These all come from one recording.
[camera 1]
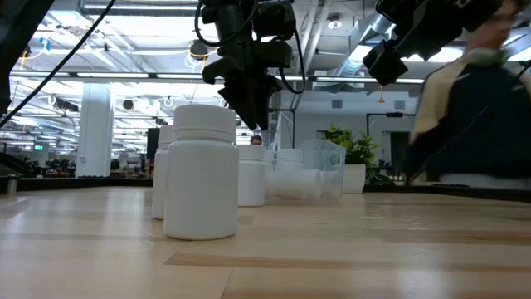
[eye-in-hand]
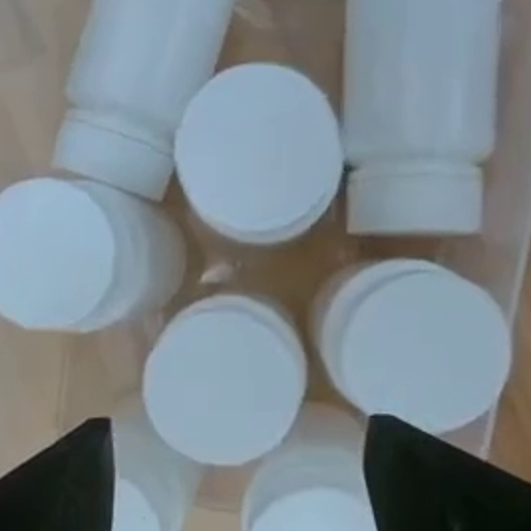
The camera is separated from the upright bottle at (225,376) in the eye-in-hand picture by 14 centimeters.
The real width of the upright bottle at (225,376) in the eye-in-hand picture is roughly 4 centimeters.
